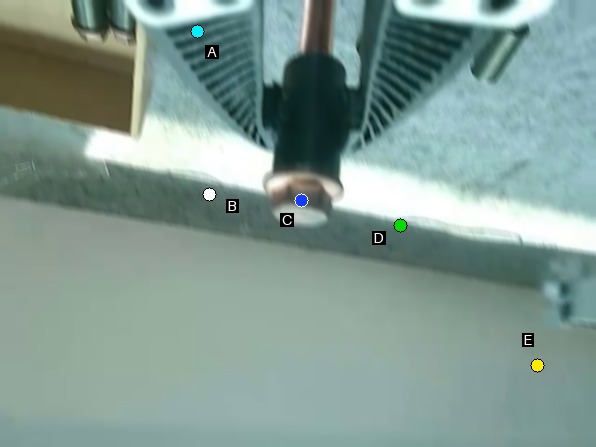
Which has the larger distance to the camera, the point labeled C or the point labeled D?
the point labeled D
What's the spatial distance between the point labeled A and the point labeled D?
40.5 cm
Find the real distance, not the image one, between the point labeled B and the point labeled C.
32.2 cm
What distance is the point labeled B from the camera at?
41.5 cm
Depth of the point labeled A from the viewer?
8.0 cm
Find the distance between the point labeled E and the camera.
55.8 cm
